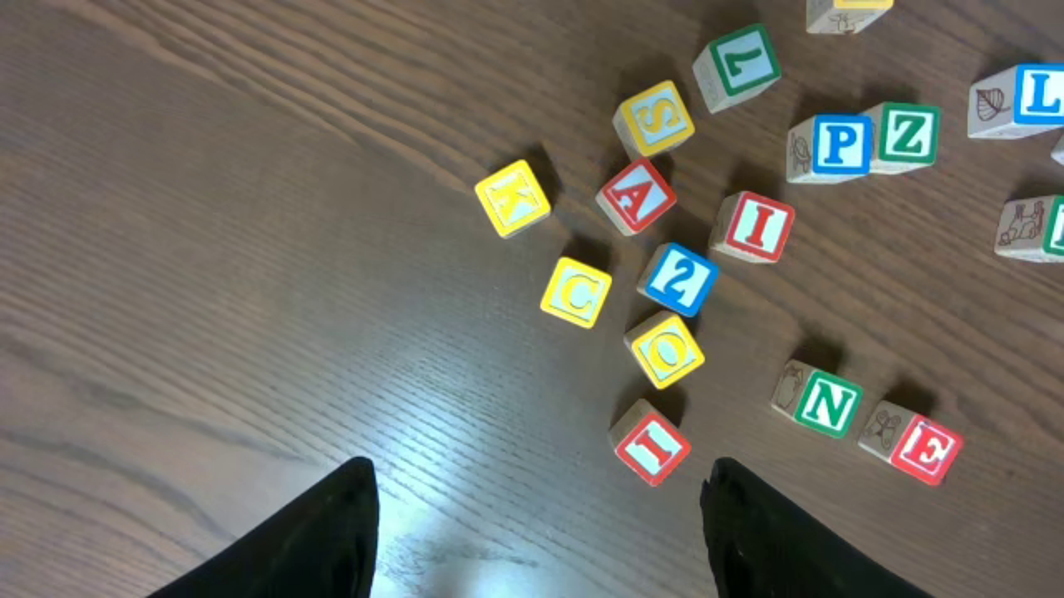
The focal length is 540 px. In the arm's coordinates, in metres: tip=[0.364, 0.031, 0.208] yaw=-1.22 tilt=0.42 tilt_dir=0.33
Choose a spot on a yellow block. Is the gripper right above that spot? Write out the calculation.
Yellow block: at (511, 196)
Spot straight below the gripper: (529, 344)
Gap right in the image ≈ -0.010 m
Gap up in the image ≈ 0.079 m
Image right, in the arm's axes = (cos(yaw), sin(yaw)) = (cos(-1.22), sin(-1.22)) = (0.344, -0.939)
Image up, in the arm's axes = (-sin(yaw), cos(yaw)) = (0.939, 0.344)
Move = gap right × image right + gap up × image up = -0.010 × (0.344, -0.939) + 0.079 × (0.939, 0.344) = (0.071, 0.037) m
Goal = tip + move = (0.364, 0.031) + (0.071, 0.037) = (0.435, 0.068) m
Distance to move = √(0.071² + 0.037²) = 0.080 m
Lined up (within 0.02 m)? 0.080 ≥ 0.02, so no
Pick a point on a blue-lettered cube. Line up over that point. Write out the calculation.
Blue-lettered cube: at (682, 274)
Spot straight below the gripper: (529, 344)
Gap right in the image ≈ 0.078 m
Gap up in the image ≈ 0.041 m
Image right, in the arm's axes = (cos(yaw), sin(yaw)) = (cos(-1.22), sin(-1.22)) = (0.344, -0.939)
Image up, in the arm's axes = (-sin(yaw), cos(yaw)) = (0.939, 0.344)
Move = gap right × image right + gap up × image up = 0.078 × (0.344, -0.939) + 0.041 × (0.939, 0.344) = (0.065, -0.059) m
Goal = tip + move = (0.364, 0.031) + (0.065, -0.059) = (0.429, -0.028) m
Distance to move = √(0.065² + (-0.059)²) = 0.088 m
Lined up to begin with (within 0.02 m)? 0.088 ≥ 0.02, so no
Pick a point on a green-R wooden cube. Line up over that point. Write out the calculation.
Green-R wooden cube: at (906, 122)
Spot straight below the gripper: (529, 344)
Gap right in the image ≈ 0.190 m
Gap up in the image ≈ 0.120 m
Image right, in the arm's axes = (cos(yaw), sin(yaw)) = (cos(-1.22), sin(-1.22)) = (0.344, -0.939)
Image up, in the arm's axes = (-sin(yaw), cos(yaw)) = (0.939, 0.344)
Move = gap right × image right + gap up × image up = 0.190 × (0.344, -0.939) + 0.120 × (0.939, 0.344) = (0.178, -0.137) m
Goal = tip + move = (0.364, 0.031) + (0.178, -0.137) = (0.542, -0.106) m
Distance to move = √(0.178² + (-0.137)²) = 0.225 m
Lined up to begin with (within 0.02 m)? 0.225 ≥ 0.02, so no
